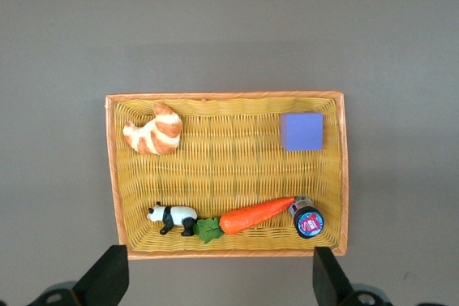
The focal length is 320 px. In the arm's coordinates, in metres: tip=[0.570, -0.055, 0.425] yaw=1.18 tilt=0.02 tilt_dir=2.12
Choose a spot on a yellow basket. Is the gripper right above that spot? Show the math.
Yellow basket: pixel (229, 165)
Where the gripper would land: (232, 163)
Error right in the image ≈ -0.004 m
Error up in the image ≈ -0.003 m
Image right, in the arm's axes = (cos(yaw), sin(yaw)) = (cos(1.18), sin(1.18)) = (0.381, 0.925)
Image up, in the arm's axes = (-sin(yaw), cos(yaw)) = (-0.925, 0.381)
Move = error right * image right + error up * image up = -0.004 * (0.381, 0.925) + (-0.003) * (-0.925, 0.381) = (0.001, -0.005) m
Target = tip + move = (0.570, -0.055) + (0.001, -0.005) = (0.571, -0.060) m
Distance to move = sqrt(0.001^2 + (-0.005)^2) = 0.005 m
Lined up (within 0.02 m)? 0.005 < 0.02, so yes
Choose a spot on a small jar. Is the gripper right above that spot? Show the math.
Small jar: pixel (308, 220)
Where the gripper would land: (232, 163)
Error right in the image ≈ 0.125 m
Error up in the image ≈ -0.085 m
Image right, in the arm's axes = (cos(yaw), sin(yaw)) = (cos(1.18), sin(1.18)) = (0.381, 0.925)
Image up, in the arm's axes = (-sin(yaw), cos(yaw)) = (-0.925, 0.381)
Move = error right * image right + error up * image up = 0.125 * (0.381, 0.925) + (-0.085) * (-0.925, 0.381) = (0.126, 0.083) m
Target = tip + move = (0.570, -0.055) + (0.126, 0.083) = (0.696, 0.028) m
Distance to move = sqrt(0.126^2 + 0.083^2) = 0.151 m
Lined up (within 0.02 m)? 0.151 >= 0.02, so no
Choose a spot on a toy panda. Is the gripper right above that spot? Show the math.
Toy panda: pixel (173, 216)
Where the gripper would land: (232, 163)
Error right in the image ≈ -0.106 m
Error up in the image ≈ -0.090 m
Image right, in the arm's axes = (cos(yaw), sin(yaw)) = (cos(1.18), sin(1.18)) = (0.381, 0.925)
Image up, in the arm's axes = (-sin(yaw), cos(yaw)) = (-0.925, 0.381)
Move = error right * image right + error up * image up = -0.106 * (0.381, 0.925) + (-0.090) * (-0.925, 0.381) = (0.043, -0.132) m
Target = tip + move = (0.570, -0.055) + (0.043, -0.132) = (0.613, -0.187) m
Distance to move = sqrt(0.043^2 + (-0.132)^2) = 0.139 m
Lined up (within 0.02 m)? 0.139 >= 0.02, so no
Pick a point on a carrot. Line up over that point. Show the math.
Carrot: pixel (238, 220)
Where the gripper would land: (232, 163)
Error right in the image ≈ 0.011 m
Error up in the image ≈ -0.099 m
Image right, in the arm's axes = (cos(yaw), sin(yaw)) = (cos(1.18), sin(1.18)) = (0.381, 0.925)
Image up, in the arm's axes = (-sin(yaw), cos(yaw)) = (-0.925, 0.381)
Move = error right * image right + error up * image up = 0.011 * (0.381, 0.925) + (-0.099) * (-0.925, 0.381) = (0.096, -0.028) m
Target = tip + move = (0.570, -0.055) + (0.096, -0.028) = (0.666, -0.083) m
Distance to move = sqrt(0.096^2 + (-0.028)^2) = 0.100 m
Lined up before moving (within 0.02 m)? 0.100 >= 0.02, so no
